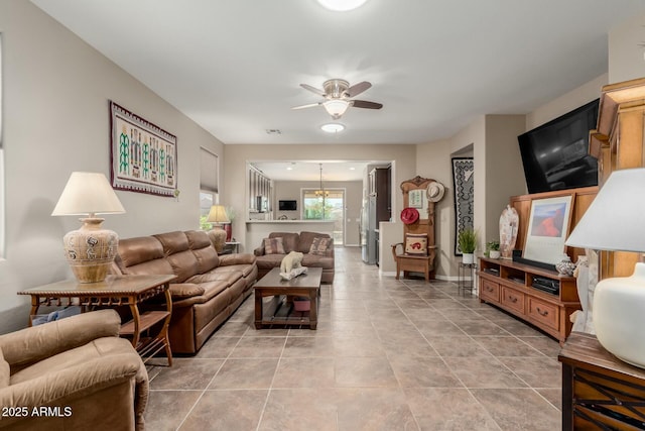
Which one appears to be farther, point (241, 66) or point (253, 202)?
point (253, 202)

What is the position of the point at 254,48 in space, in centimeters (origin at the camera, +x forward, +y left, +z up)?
(253, 59, 144)

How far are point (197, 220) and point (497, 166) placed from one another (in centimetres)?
463

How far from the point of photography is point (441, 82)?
3.20m

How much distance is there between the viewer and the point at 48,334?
147 cm

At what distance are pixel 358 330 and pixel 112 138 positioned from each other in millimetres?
3088

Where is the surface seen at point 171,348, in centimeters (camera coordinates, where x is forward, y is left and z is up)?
(254, 131, -116)

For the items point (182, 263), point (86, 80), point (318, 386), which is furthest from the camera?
point (182, 263)

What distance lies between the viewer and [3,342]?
1357 millimetres

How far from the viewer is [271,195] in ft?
35.4

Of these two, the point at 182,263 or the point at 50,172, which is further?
the point at 182,263

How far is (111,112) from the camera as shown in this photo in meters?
2.75

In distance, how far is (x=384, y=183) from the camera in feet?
23.5

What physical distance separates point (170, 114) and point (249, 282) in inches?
99.8

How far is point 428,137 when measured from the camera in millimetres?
5523

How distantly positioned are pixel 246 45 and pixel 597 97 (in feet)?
11.8

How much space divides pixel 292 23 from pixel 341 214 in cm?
951

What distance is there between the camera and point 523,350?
2.65m

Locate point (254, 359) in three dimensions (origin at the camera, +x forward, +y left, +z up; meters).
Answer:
(2.48, 0.58, -1.22)

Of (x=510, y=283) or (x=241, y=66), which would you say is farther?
(x=510, y=283)

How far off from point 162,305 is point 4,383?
1.42 m

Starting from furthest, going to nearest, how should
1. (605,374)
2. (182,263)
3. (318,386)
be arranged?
(182,263) > (318,386) > (605,374)

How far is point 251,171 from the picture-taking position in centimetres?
699
